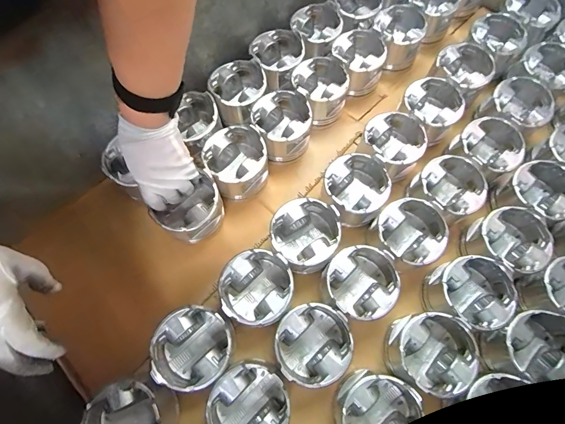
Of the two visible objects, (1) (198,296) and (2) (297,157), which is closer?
(1) (198,296)

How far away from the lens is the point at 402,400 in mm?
447

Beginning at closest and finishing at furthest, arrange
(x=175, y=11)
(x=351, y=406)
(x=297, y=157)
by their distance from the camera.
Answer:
(x=175, y=11), (x=351, y=406), (x=297, y=157)

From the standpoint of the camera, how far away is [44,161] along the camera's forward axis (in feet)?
1.547

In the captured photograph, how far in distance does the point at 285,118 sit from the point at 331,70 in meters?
0.131

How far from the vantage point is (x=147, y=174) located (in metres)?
0.439

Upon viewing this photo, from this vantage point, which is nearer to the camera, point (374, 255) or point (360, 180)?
point (374, 255)

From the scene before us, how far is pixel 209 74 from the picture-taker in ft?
1.970

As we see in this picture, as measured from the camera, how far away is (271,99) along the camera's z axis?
0.568 meters

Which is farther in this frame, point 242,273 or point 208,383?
point 242,273

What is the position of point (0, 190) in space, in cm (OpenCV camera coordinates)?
(-38.0, -2.9, 44.6)

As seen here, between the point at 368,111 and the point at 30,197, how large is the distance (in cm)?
59.4

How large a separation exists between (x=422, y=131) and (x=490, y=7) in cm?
44.8

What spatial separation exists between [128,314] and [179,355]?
0.131 m

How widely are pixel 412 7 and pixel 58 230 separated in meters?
0.747

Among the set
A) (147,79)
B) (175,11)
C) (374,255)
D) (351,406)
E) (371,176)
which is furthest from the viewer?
(371,176)

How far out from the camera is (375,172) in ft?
1.795

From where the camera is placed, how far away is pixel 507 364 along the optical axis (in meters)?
0.460

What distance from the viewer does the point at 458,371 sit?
1.393 ft

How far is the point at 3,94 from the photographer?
379mm

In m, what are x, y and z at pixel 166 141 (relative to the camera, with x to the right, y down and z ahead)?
(-0.150, -0.091, 0.429)

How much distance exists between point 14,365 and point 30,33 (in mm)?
347

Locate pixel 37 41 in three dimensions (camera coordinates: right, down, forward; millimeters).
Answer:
(-274, -191, 370)
